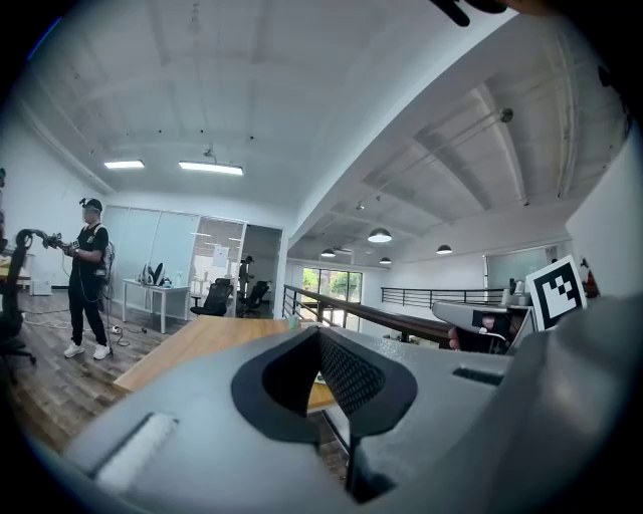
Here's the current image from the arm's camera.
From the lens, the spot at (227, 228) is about 10.3 feet away.
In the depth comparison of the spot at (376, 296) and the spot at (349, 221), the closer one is the spot at (349, 221).
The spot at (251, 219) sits 11.0 feet from the camera.
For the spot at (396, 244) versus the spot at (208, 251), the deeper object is the spot at (396, 244).
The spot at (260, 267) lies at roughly 18.7 feet from the camera.
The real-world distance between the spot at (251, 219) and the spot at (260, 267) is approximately 9.2 feet.
